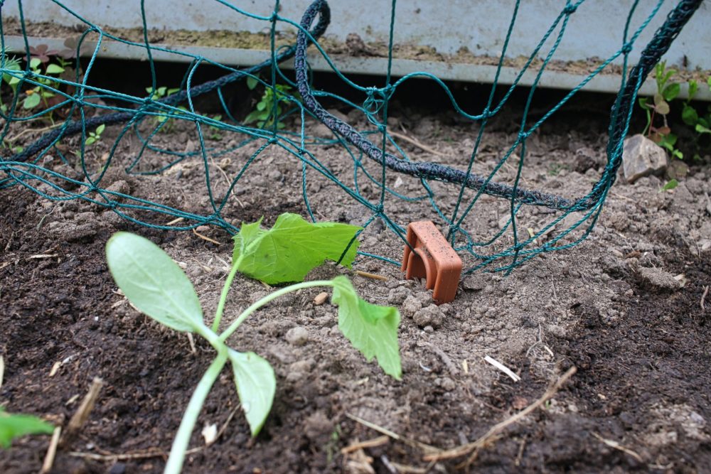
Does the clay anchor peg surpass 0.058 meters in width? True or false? false
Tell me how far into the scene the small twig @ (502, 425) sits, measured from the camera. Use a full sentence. The camera sees the small twig @ (502, 425) at a depth of 0.418 meters.
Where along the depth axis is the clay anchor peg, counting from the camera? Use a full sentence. Along the camera's viewing axis, the clay anchor peg is 0.505 meters out.
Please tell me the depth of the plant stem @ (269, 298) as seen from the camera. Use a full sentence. The camera sees the plant stem @ (269, 298) at a depth of 0.428 meters.
